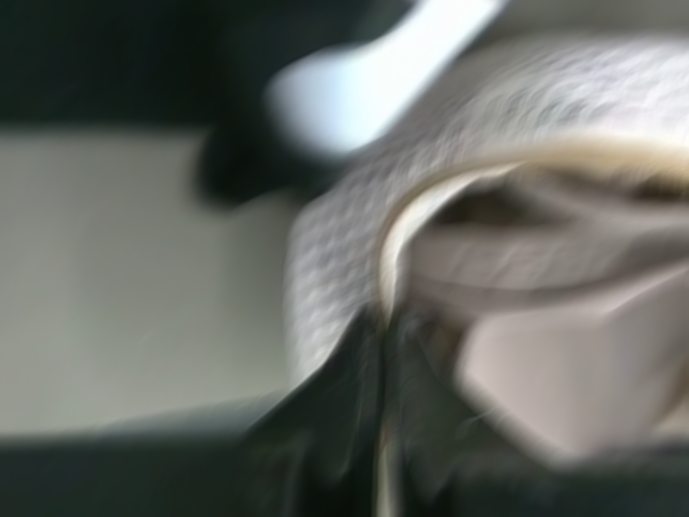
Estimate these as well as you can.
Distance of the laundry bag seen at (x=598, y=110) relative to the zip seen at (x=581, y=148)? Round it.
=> 1 cm
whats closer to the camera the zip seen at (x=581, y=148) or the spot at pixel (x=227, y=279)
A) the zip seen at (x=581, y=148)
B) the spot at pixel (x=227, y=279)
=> A
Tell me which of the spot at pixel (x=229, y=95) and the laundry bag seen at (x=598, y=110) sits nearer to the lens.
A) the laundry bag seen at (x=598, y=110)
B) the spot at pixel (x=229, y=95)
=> B
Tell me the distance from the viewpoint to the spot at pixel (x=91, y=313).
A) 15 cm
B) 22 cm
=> B
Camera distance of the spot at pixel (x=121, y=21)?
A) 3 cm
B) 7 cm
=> B
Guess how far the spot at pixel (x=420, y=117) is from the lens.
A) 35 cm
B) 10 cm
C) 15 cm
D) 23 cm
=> C
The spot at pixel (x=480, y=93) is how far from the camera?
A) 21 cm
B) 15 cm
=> B
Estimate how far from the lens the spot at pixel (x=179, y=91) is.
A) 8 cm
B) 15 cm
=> A
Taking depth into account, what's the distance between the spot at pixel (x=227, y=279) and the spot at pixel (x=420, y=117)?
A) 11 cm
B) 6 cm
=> A
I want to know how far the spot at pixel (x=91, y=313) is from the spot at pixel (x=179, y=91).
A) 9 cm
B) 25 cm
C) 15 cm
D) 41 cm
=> C
